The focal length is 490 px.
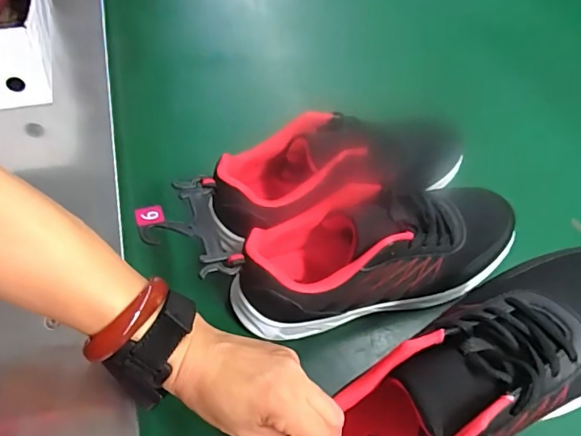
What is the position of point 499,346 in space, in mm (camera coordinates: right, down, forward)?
(126, 82, 316)

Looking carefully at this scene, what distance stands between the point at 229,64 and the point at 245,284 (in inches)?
14.78

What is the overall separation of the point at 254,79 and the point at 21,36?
0.28 meters

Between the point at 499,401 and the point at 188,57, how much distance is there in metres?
0.58

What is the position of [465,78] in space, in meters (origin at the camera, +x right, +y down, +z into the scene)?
(0.281, -0.221, 0.920)

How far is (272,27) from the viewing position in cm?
72.5

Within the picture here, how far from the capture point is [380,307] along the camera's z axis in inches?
17.24

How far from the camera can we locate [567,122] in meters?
0.86

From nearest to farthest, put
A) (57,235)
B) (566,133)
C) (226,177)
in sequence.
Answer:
(57,235)
(226,177)
(566,133)

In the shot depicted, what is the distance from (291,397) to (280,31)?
0.57 m

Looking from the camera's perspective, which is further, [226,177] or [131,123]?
[131,123]

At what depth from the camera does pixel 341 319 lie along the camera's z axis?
0.43 meters

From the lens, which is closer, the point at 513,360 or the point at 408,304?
the point at 513,360

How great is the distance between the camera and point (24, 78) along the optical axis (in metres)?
0.51

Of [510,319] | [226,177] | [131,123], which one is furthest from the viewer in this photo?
[131,123]

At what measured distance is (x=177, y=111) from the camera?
0.67 meters

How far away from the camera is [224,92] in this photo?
2.184 feet

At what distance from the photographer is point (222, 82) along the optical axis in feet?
2.20

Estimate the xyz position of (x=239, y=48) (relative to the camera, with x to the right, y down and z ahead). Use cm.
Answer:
(-7.5, -21.9, 69.6)

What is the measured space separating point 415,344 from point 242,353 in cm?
10.7

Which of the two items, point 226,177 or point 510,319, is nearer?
point 510,319

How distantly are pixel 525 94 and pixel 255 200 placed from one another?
2.060 feet

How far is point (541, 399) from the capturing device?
298 mm
